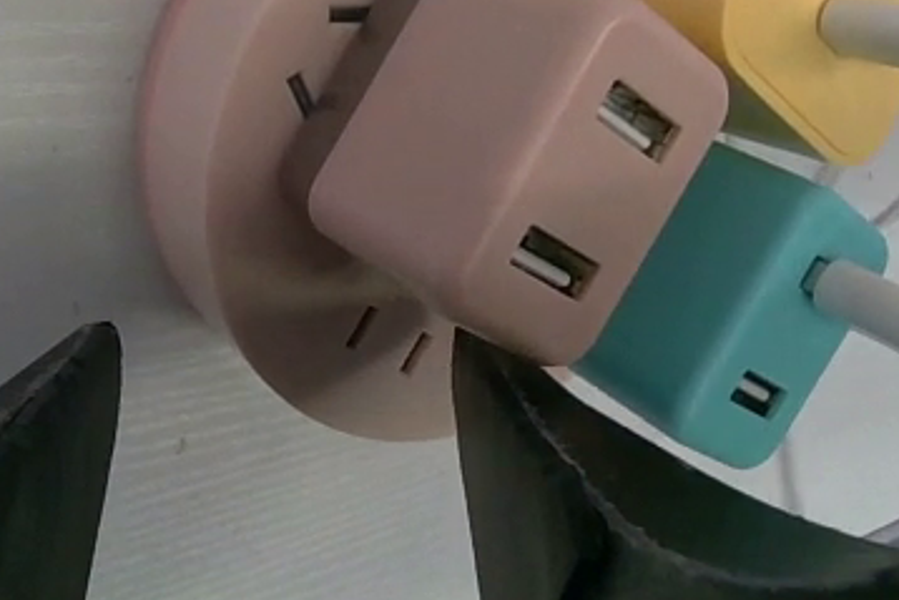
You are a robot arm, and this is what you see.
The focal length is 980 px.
Is 'go left' good advice for getting the gripper to the teal plug, judging by the camera view?
no
Which piece, left or right, would the teal plug land in if the picture were sliced top to bottom at a point between the teal plug and the round pink socket?
right
